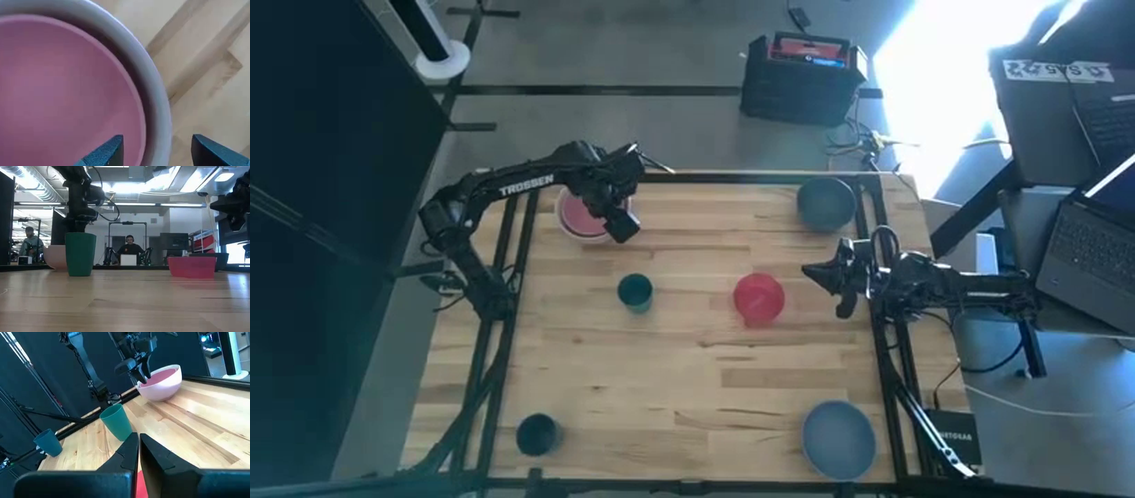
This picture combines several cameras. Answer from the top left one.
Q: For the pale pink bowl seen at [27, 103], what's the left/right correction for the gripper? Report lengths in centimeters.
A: 10.1 centimeters left
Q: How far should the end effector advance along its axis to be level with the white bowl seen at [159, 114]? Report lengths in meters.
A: 0.024 meters
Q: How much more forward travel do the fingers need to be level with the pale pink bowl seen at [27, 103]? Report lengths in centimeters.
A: 6.5 centimeters
